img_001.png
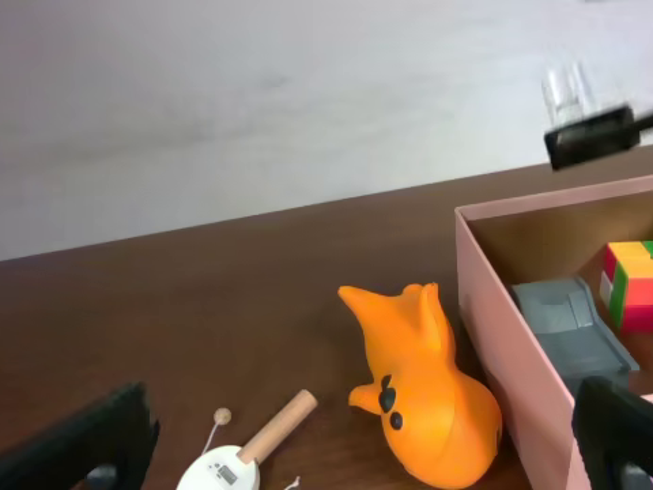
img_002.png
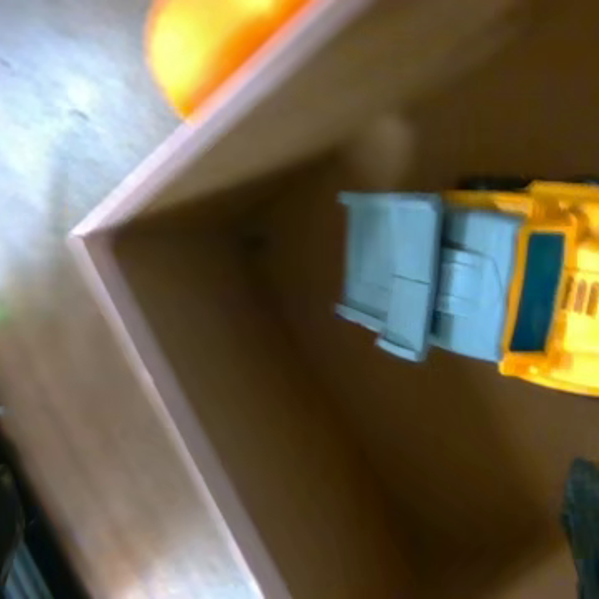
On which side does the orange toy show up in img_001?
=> right
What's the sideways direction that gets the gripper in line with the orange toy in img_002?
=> left
